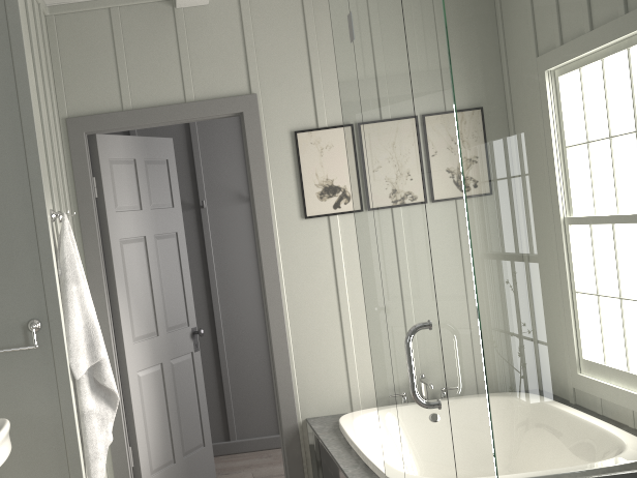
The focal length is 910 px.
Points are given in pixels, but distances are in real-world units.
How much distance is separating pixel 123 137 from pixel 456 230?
3240 mm

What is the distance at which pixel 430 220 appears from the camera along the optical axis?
7.52 feet

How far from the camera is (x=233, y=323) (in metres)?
6.12

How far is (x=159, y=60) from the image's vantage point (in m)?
4.75

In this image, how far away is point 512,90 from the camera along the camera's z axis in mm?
2031

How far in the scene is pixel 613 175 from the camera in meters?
2.06

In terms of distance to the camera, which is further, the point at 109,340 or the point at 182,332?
the point at 182,332

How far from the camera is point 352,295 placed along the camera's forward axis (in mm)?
4914

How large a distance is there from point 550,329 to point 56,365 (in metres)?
2.29

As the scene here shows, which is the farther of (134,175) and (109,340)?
(134,175)

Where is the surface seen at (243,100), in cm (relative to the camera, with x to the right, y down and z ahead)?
(-39, -72, 479)

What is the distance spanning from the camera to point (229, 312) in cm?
612

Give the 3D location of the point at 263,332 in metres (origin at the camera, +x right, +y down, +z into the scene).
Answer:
(-0.37, 0.63, 6.15)

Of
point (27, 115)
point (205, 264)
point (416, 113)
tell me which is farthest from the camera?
point (205, 264)

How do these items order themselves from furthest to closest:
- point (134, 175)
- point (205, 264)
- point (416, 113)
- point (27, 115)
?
point (205, 264), point (134, 175), point (27, 115), point (416, 113)

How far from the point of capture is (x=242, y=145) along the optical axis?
6.13 m

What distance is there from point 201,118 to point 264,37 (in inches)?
20.9

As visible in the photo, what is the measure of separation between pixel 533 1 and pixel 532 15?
0.03 m

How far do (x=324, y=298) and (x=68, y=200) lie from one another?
56.6 inches

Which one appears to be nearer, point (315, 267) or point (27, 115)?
point (27, 115)

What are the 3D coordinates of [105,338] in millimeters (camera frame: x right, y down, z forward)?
(-1111, 523, 4690)

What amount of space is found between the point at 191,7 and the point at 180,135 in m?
1.41

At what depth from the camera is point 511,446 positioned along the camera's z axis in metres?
2.03
